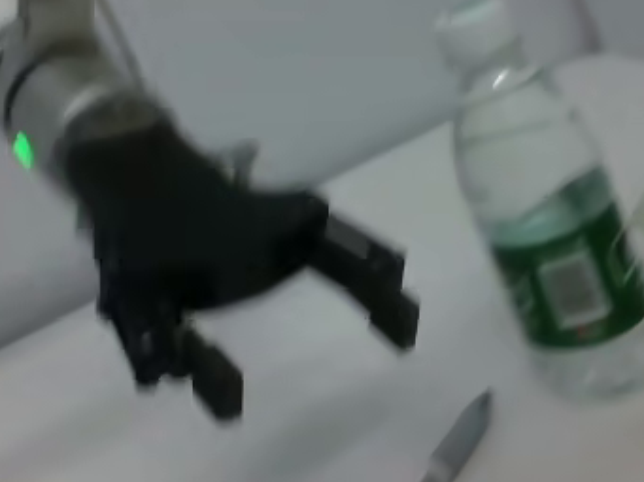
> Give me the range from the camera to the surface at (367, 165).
Its depth is about 0.92 m.
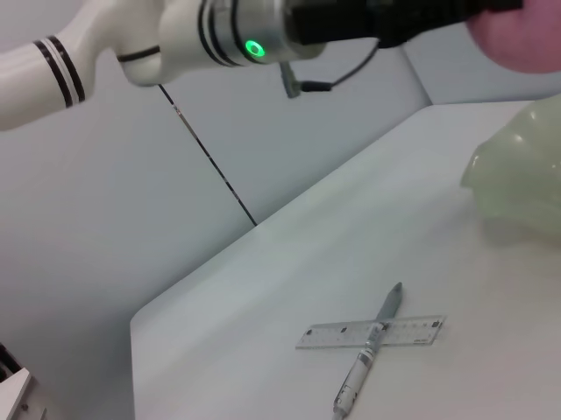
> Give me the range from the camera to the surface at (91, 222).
Its depth is about 0.79 m.
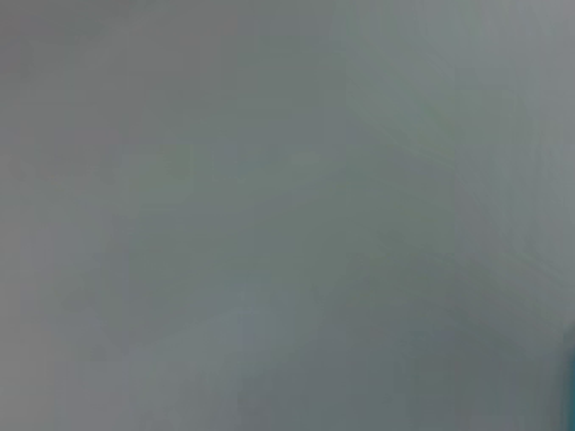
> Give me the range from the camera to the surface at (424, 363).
Its depth is about 0.18 m.
